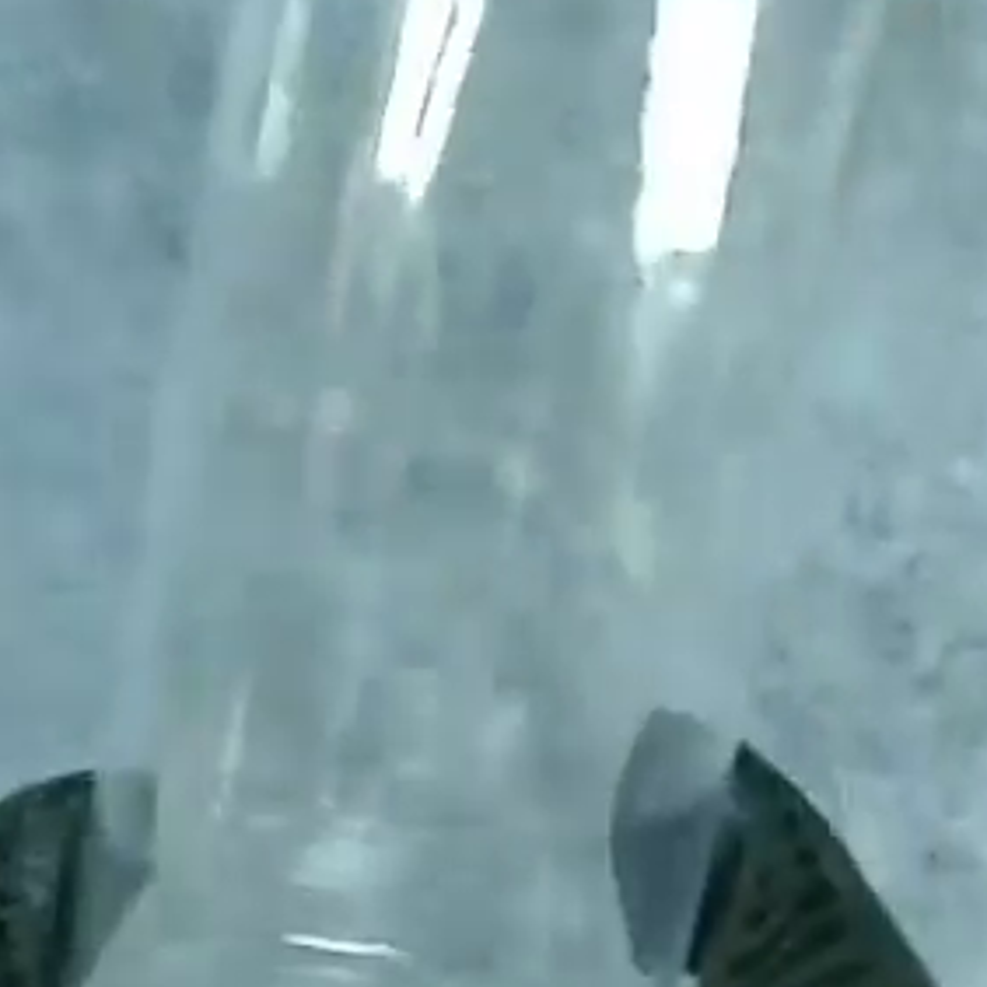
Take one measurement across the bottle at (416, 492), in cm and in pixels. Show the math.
Physical span ≈ 5.1 cm
Endpoints: (160, 441), (726, 554)
Apparent span = √((726 - 160)² + (554 - 441)²) = 577 px
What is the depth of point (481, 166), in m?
0.123
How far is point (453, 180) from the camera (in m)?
0.123
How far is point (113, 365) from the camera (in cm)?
14.2
